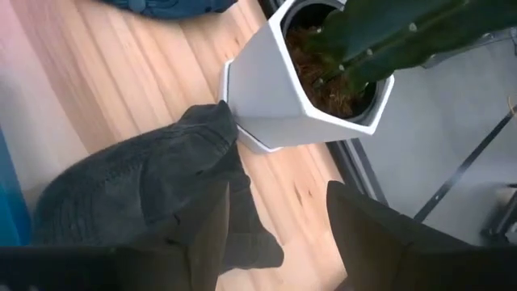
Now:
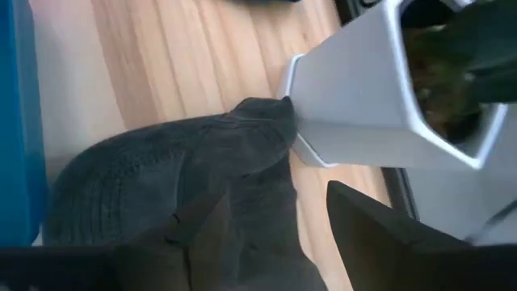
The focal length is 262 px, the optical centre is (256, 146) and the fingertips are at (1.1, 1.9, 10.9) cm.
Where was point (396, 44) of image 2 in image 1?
[283, 54]
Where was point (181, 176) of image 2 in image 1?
[141, 184]
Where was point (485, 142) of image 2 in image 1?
[378, 111]
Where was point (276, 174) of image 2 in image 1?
[229, 165]
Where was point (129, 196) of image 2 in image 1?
[99, 207]
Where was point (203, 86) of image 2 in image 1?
[151, 103]
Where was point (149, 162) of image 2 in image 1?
[112, 177]
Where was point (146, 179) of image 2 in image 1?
[111, 191]
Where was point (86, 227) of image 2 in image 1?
[69, 239]
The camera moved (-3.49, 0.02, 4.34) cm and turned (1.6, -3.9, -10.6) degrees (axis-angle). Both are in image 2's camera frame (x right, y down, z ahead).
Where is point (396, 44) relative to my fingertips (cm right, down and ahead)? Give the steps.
In image 1: (283, 54)
Lens distortion: small
Corrected for the turn = (283, 54) rotated by (-1.6, 3.9, 10.6) degrees = (317, 69)
Shift in x = 317 - 396 = -79 px
Pixels from centre = 317 - 256 = 61 px
Depth = (focal length * move right - pixels from centre * move ahead) / shift = (262 * (-3.49) - 61 * 4.34) / (-79) = (-914.38 - 264.74) / (-79) = -1179.12 / (-79) = 14.9 cm
Right of the camera: about 8.1 cm
Down from the camera: about -5.9 cm
Offset = (right, down, depth) - fingertips = (8.1, -5.9, 14.9) - (1.1, 1.9, 10.9) = (7.0, -7.8, 4.0) cm
Between the fingers? no
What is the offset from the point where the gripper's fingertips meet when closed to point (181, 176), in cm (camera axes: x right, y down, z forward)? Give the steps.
In image 1: (141, 184)
Lens distortion: small
Corrected for the turn = (141, 184) rotated by (-1.6, 3.9, 10.6) degrees = (156, 171)
Shift in x = 156 - 181 = -25 px
Pixels from centre = 156 - 256 = -100 px
Depth = (focal length * move right - pixels from centre * move ahead) / shift = (262 * (-3.49) - (-100) * 4.34) / (-25) = (-914.38 - (-434)) / (-25) = -480.38 / (-25) = 19.2 cm
Right of the camera = (x - centre x) * depth / focal length = (181 - 256) * 19.2 / 262 = -5.5 cm
Down from the camera = (y - centre y) * depth / focal length = (176 - 146) * 19.2 / 262 = 2.2 cm
Offset = (right, down, depth) - fingertips = (-5.5, 2.2, 19.2) - (1.1, 1.9, 10.9) = (-6.6, 0.3, 8.3) cm
Between the fingers? no
